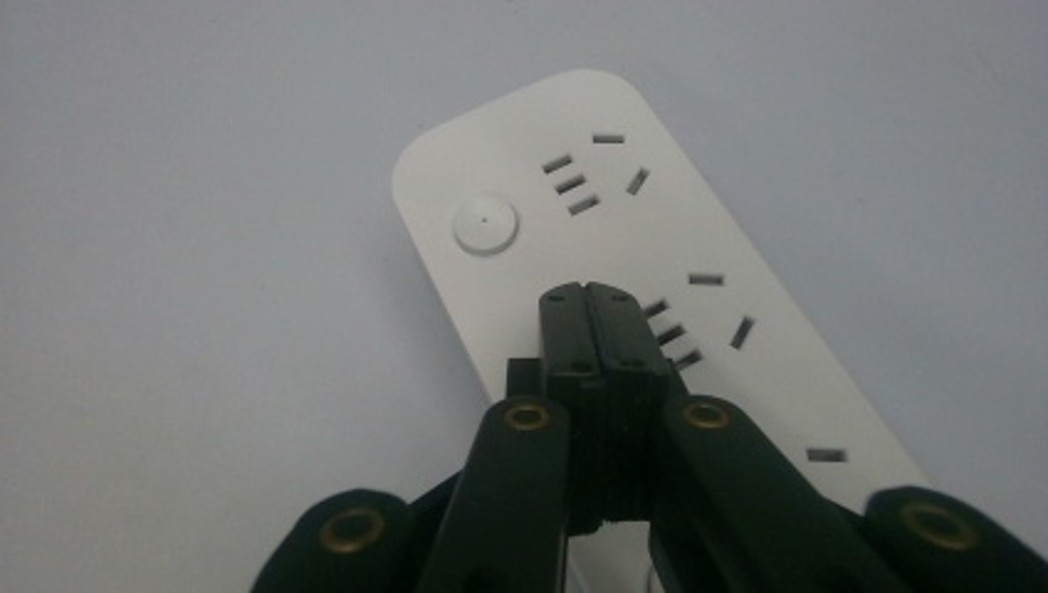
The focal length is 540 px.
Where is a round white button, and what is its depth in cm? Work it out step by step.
Pixel: (488, 223)
Endpoints: (459, 212), (512, 239)
Span in pixels = √((512 − 459)² + (239 − 212)²) = 59 px
Actual span ≈ 1.4 cm
Distance = focal length × actual span ÷ span in pixels = 540 × 1.4 ÷ 59 = 12.8 cm
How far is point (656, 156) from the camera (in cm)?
12.7
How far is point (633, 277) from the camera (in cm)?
11.6
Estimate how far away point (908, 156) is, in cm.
16.2
